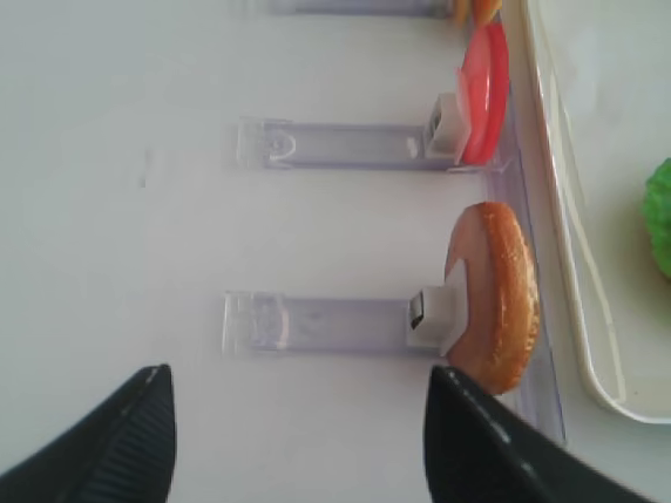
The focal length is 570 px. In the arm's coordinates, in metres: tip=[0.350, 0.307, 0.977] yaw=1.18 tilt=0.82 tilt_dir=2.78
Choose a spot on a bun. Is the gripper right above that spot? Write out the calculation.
Bun: pixel (495, 294)
Going straight down, the gripper lands at: (310, 475)
Offset right in the picture ≈ 0.083 m
Offset up in the picture ≈ 0.066 m
Picture right, in the arm's axes = (cos(yaw), sin(yaw)) = (cos(1.18), sin(1.18)) = (0.381, 0.925)
Picture up, in the arm's axes = (-sin(yaw), cos(yaw)) = (-0.925, 0.381)
Move = offset right × picture right + offset up × picture up = 0.083 × (0.381, 0.925) + 0.066 × (-0.925, 0.381) = (-0.029, 0.102) m
Goal = tip + move = (0.350, 0.307) + (-0.029, 0.102) = (0.321, 0.409) m
Distance to move = √((-0.029)² + 0.102²) = 0.106 m
Lined up (within 0.02 m)? 0.106 ≥ 0.02, so no
